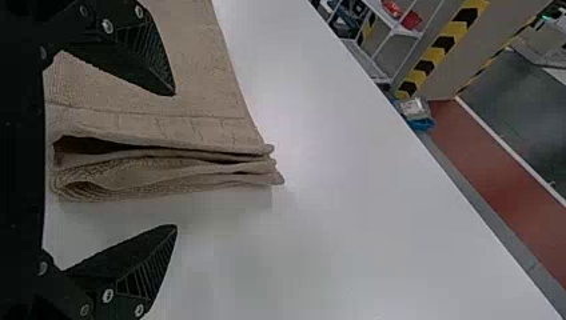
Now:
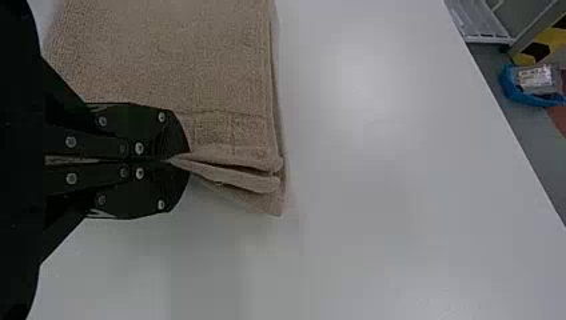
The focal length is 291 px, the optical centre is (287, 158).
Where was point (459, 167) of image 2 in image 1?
[381, 151]
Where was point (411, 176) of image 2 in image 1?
[351, 160]
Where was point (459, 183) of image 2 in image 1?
[384, 162]
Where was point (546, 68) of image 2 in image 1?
[417, 100]
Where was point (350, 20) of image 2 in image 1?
[280, 55]
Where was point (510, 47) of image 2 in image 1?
[390, 85]
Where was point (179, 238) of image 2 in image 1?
[183, 222]
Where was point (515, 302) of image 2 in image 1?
[438, 234]
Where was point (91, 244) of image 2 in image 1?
[101, 238]
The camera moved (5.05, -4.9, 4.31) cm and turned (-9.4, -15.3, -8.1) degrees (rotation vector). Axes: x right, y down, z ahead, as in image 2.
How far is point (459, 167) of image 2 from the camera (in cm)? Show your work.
Match in image 1: (381, 151)
Lens distortion: small
Without the rotation = (381, 151) rotated by (9.4, 15.3, 8.1) degrees = (483, 120)
Shift in y = 120 - 167 = -47 px
Pixels from centre = 120 - 158 = -38 px
Depth = (focal length * move down - pixels from centre * move ahead) / shift = (291 * (-4.9) - (-38) * 4.31) / (-47) = (-1425.9 - (-163.78)) / (-47) = -1262.12 / (-47) = 26.9 cm
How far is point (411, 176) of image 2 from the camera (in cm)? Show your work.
Match in image 1: (351, 160)
Lens distortion: small
Without the rotation = (351, 160) rotated by (9.4, 15.3, 8.1) degrees = (443, 126)
Shift in y = 126 - 176 = -50 px
Pixels from centre = 126 - 158 = -32 px
Depth = (focal length * move down - pixels from centre * move ahead) / shift = (291 * (-4.9) - (-32) * 4.31) / (-50) = (-1425.9 - (-137.92)) / (-50) = -1287.98 / (-50) = 25.8 cm
